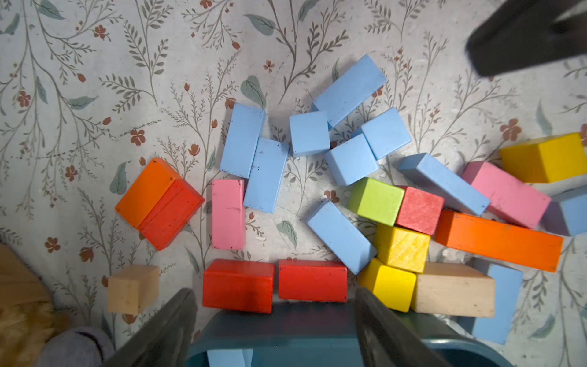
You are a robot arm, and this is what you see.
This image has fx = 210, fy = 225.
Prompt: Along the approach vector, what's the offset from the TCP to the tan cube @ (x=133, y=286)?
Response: That'd be 5.4 centimeters.

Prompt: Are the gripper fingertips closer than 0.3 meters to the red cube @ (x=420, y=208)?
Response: Yes.

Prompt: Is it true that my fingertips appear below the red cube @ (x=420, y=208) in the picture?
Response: Yes.

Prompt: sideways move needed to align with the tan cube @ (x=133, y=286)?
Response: Roughly 12.2 centimeters to the left.

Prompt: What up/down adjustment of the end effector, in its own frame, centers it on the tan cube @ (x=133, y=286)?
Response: It's 6.2 centimeters down.

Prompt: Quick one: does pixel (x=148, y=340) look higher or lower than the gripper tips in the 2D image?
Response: Pixel (x=148, y=340) is lower in the 2D image.

